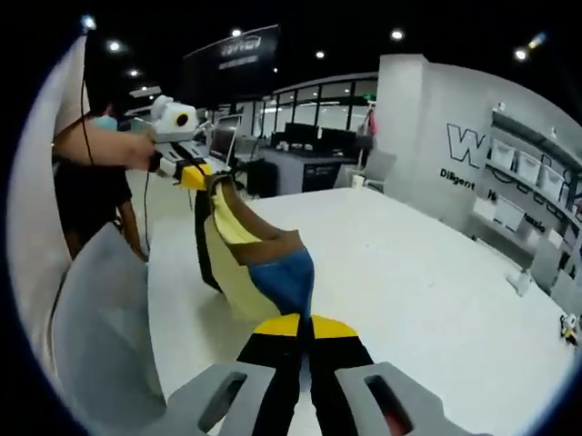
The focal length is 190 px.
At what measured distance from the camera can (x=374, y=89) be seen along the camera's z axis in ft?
8.94

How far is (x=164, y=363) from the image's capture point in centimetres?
18.8

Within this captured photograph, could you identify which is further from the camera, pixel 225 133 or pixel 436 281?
pixel 225 133

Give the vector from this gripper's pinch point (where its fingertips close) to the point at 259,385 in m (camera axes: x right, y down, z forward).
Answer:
(-0.025, -0.004, -0.082)

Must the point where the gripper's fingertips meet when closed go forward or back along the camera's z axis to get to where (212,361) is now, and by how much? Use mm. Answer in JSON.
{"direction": "forward", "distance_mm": 96}

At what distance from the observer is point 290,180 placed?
99.01 inches

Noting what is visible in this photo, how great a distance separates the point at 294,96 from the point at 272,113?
3.845ft

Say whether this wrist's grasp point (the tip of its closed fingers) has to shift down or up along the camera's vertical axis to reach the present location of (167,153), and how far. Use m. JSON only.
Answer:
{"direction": "up", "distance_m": 0.172}

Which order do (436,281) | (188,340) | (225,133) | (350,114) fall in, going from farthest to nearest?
(350,114)
(225,133)
(436,281)
(188,340)

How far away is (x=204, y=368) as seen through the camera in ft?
0.68

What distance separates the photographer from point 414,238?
2.102 ft

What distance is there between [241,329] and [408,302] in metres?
0.36

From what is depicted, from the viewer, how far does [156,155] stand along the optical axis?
0.811 feet

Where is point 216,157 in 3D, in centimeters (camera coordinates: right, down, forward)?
(-41.1, -33.9, 82.6)

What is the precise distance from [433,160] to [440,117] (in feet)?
2.04

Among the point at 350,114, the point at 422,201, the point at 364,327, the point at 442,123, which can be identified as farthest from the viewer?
the point at 350,114

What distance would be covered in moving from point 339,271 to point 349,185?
207.9 centimetres

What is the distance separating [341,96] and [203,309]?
4.36 m

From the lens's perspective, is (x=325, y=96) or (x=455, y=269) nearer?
(x=455, y=269)

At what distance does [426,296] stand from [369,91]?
3796 mm

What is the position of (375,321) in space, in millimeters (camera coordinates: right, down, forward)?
(143, 183, 325)

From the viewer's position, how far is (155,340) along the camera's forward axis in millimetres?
219

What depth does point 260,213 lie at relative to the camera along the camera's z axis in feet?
2.27

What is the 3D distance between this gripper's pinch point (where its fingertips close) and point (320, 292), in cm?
27.4

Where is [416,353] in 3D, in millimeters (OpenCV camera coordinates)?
(212, 233, 250)

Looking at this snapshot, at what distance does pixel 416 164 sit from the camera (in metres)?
2.19

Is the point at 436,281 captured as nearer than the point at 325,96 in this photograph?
Yes
